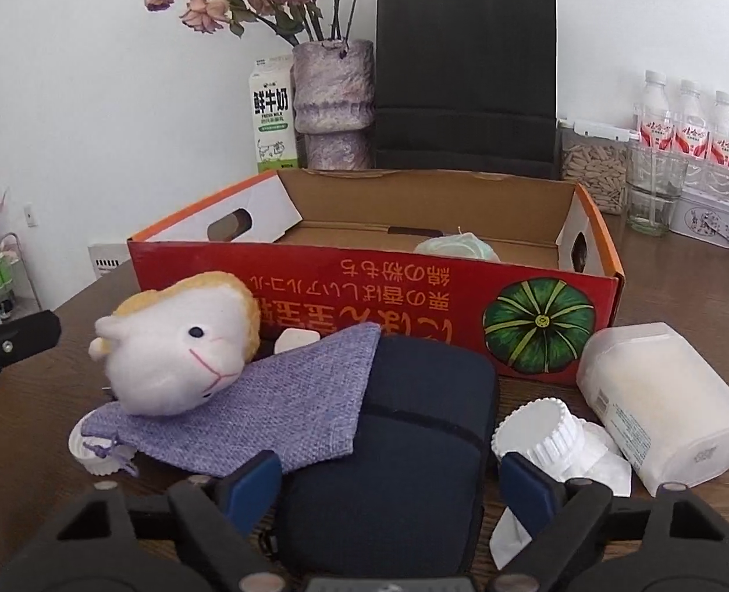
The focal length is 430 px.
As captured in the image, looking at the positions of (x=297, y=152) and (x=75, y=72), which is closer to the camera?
(x=297, y=152)

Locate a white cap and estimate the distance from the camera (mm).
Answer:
[536,430], 159 mm

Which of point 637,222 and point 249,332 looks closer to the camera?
point 249,332

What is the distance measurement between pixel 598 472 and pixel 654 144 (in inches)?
21.91

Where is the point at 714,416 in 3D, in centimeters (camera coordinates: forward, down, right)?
(14.1, 4.8, 15.6)

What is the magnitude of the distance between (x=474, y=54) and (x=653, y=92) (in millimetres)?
275

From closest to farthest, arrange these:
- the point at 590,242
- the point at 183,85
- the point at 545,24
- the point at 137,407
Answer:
the point at 137,407 → the point at 590,242 → the point at 545,24 → the point at 183,85

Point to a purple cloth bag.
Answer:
(274, 407)

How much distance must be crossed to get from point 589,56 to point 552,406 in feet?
2.024

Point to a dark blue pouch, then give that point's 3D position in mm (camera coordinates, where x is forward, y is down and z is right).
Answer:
(408, 448), at (156, 57, 16)

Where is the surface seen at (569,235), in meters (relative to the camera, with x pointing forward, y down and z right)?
(0.364, -0.060, 0.186)

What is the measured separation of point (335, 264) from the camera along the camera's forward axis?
0.783ft

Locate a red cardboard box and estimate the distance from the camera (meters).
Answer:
[391,291], 0.235 meters

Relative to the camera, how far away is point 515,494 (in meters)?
0.106

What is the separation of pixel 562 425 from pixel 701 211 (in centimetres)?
50.8

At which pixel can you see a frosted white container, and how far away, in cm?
[664,401], 15.4 cm

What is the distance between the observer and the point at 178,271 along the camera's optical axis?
288mm

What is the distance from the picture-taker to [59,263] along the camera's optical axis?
1271mm

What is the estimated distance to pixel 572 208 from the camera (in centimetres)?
37.3

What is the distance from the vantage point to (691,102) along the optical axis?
0.465m

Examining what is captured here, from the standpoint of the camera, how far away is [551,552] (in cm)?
5.8

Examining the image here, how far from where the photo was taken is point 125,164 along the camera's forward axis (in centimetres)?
96.0

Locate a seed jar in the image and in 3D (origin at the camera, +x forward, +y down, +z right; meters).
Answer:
(594, 168), at (0.517, -0.184, 0.309)
